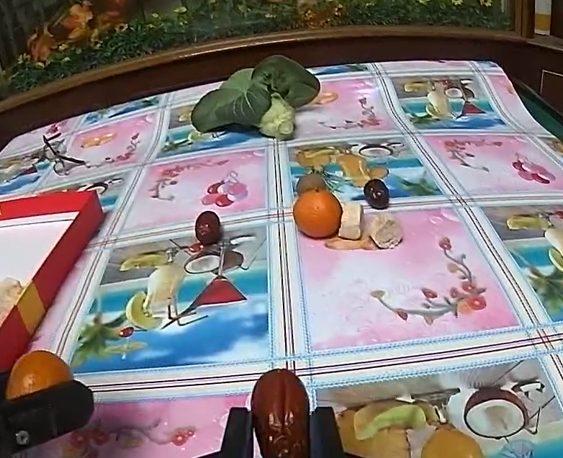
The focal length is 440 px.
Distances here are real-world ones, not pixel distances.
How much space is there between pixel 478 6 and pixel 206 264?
4.200 ft

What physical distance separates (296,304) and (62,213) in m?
0.237

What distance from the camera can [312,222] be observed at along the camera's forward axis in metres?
0.283

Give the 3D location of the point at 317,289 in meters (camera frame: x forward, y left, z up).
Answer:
(0.253, -0.021, -0.035)

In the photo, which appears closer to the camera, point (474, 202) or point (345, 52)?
point (474, 202)

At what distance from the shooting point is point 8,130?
1233 mm

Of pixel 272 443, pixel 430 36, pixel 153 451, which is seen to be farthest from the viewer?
pixel 430 36

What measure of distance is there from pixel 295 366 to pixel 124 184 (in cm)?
28.2

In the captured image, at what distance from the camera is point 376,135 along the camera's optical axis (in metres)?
0.437

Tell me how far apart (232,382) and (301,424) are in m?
0.106

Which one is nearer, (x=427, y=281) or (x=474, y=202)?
(x=427, y=281)

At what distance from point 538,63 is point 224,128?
1146 millimetres

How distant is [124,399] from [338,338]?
114mm

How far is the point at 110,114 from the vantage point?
57.3cm

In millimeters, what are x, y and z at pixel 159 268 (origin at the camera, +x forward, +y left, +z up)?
(289, 82, -25)

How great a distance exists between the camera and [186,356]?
220 mm

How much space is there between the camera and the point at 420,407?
0.586 ft

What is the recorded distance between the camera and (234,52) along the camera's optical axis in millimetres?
1180

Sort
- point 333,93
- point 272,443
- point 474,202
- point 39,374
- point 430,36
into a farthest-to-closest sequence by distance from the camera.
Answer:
point 430,36 > point 333,93 > point 474,202 > point 39,374 > point 272,443

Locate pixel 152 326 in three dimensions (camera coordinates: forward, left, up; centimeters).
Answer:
(24.2, 7.4, -5.4)

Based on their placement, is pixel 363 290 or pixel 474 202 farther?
pixel 474 202

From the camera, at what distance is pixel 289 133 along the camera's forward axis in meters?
0.438

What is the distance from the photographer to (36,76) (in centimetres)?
120.0
